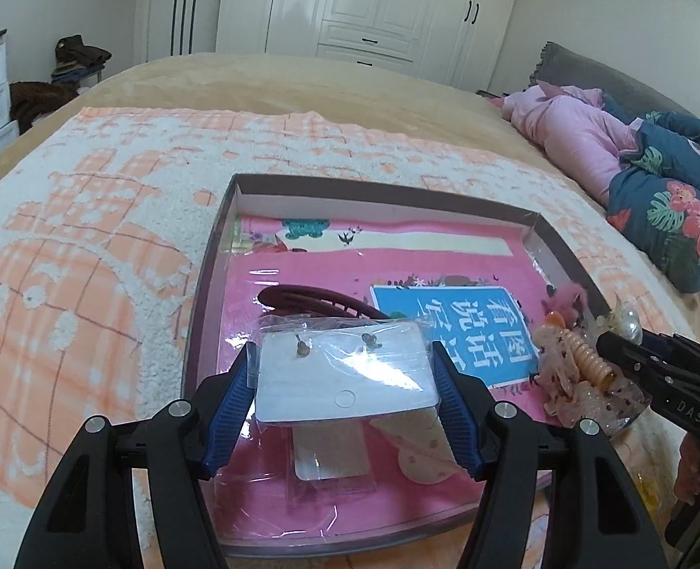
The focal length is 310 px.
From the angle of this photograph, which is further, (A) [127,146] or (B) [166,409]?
(A) [127,146]

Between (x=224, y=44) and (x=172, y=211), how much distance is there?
242.2cm

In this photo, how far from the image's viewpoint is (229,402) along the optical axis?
0.080 m

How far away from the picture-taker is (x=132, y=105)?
0.390 m

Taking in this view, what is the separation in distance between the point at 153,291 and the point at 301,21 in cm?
249.9

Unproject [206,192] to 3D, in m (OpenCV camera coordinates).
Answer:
(-0.126, -0.081, 0.245)

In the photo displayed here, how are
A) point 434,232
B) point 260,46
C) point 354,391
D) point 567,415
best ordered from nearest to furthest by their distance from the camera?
point 354,391 → point 567,415 → point 434,232 → point 260,46

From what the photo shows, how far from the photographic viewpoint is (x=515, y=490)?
0.046 metres

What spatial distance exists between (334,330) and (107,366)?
12.8 centimetres

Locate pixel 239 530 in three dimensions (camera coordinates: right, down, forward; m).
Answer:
(-0.046, 0.106, 0.095)

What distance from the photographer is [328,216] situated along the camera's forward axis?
246 mm

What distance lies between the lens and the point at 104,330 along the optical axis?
136mm

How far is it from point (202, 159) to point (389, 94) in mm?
680

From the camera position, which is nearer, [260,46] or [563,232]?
[563,232]

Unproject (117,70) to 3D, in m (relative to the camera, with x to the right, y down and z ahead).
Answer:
(-2.059, -1.880, 1.652)

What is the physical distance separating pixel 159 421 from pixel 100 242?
0.627 ft

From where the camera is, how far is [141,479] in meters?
0.097

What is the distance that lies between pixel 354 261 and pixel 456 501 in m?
0.170

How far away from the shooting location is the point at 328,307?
15.5cm

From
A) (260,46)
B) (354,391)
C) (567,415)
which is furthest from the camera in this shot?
(260,46)

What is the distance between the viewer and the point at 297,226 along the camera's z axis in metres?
0.237

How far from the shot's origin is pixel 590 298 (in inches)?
8.72

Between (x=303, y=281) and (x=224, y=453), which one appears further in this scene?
(x=303, y=281)
